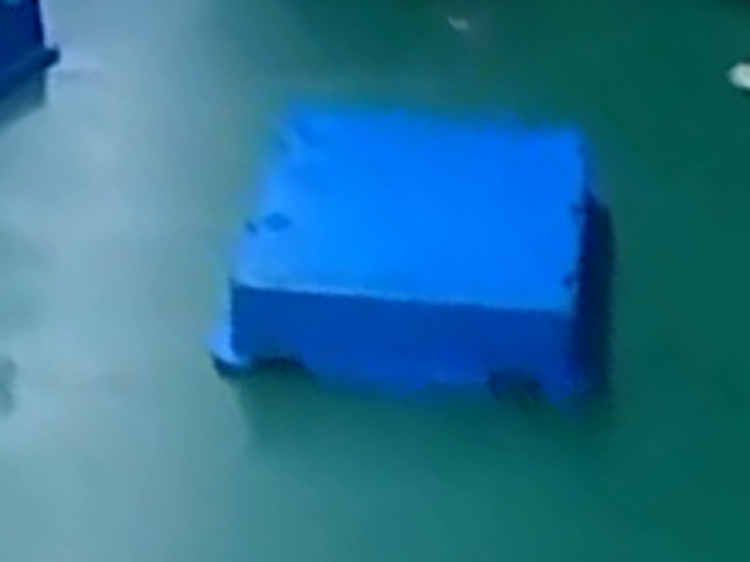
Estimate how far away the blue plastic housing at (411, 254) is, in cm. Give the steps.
Endpoints: (235, 254), (611, 254)
Actual size ≈ 6.7 cm
Apparent size = 611 - 235 = 376 px
Focal length ≈ 1970 px
Distance = focal length · actual size / apparent size = 1970 · 6.7 / 376 = 35.1 cm
